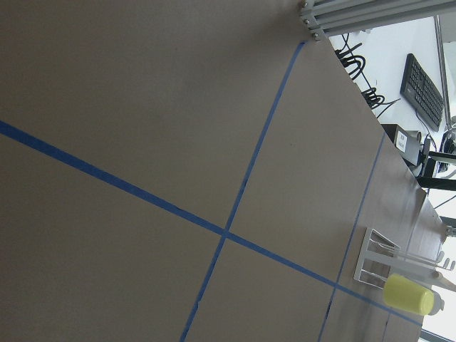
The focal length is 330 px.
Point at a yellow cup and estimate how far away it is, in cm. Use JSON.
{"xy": [404, 295], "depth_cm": 72.5}
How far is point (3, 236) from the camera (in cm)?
29.8
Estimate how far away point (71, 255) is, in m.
0.34
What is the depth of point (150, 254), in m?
0.41
